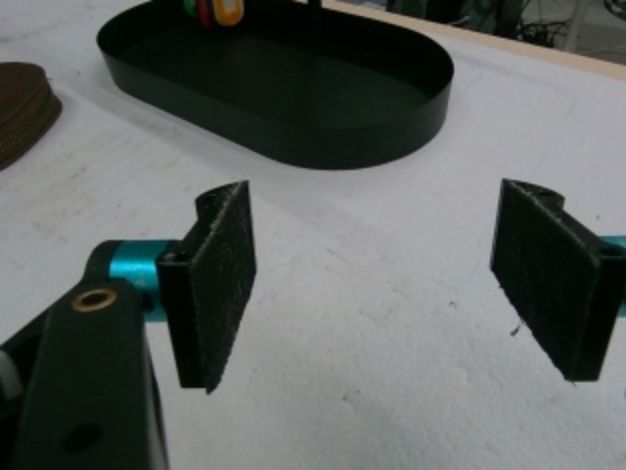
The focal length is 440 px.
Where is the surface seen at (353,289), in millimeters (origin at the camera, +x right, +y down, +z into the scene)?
(19, 25, 198)

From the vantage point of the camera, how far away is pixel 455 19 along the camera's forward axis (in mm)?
1582

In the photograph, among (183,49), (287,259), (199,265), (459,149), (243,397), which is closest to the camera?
(199,265)

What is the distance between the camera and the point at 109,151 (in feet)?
0.95

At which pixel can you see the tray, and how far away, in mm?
(317, 95), 324 mm

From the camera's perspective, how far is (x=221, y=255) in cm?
9.2

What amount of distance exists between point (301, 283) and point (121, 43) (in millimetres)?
308

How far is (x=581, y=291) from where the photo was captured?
0.243 feet

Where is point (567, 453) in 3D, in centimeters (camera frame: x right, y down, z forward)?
(8.7, 7.5, 14.3)

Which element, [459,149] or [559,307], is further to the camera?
[459,149]

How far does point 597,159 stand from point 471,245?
113mm

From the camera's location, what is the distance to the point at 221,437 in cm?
15.8

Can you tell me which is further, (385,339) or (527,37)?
(527,37)

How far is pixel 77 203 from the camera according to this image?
0.26m

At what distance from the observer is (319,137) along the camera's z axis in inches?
9.60

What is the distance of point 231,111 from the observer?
10.54 inches

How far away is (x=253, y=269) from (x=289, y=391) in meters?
0.07

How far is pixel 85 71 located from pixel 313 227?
0.28 metres
